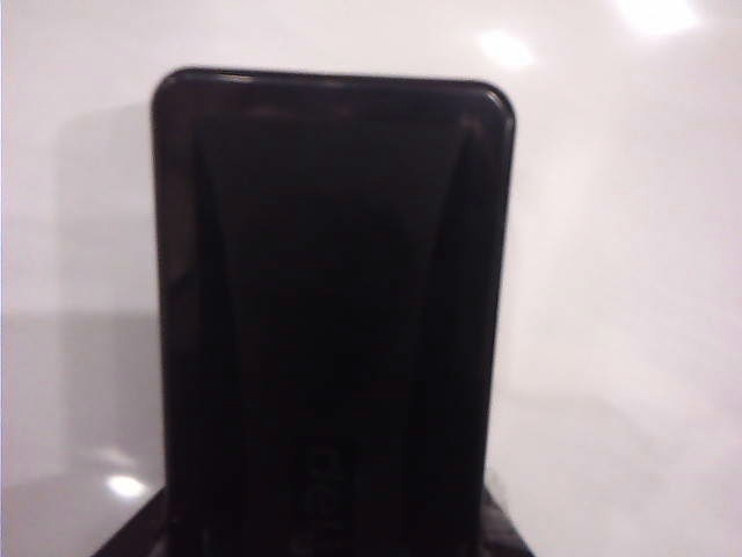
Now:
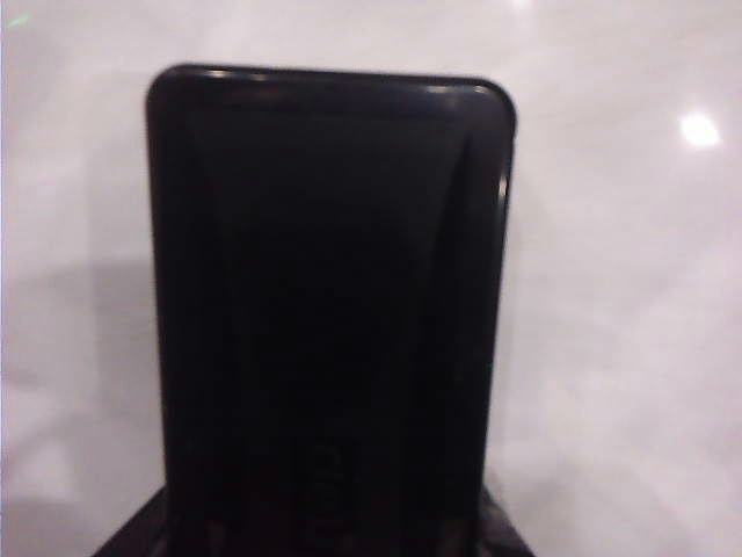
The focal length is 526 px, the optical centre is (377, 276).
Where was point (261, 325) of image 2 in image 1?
moved
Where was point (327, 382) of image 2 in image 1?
moved
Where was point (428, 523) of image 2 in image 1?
moved
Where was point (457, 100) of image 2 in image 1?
moved
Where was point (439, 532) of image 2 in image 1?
moved
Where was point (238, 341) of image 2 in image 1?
moved
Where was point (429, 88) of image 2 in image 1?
moved
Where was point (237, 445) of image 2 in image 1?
moved
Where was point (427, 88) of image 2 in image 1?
moved
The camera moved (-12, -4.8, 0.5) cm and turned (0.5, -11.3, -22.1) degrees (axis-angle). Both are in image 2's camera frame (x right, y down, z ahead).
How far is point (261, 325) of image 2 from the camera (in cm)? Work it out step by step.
Match in image 1: it moved, so can't triangulate
Depth: about 7.8 cm
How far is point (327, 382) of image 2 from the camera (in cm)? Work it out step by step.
Match in image 1: it moved, so can't triangulate
Depth: about 8.0 cm
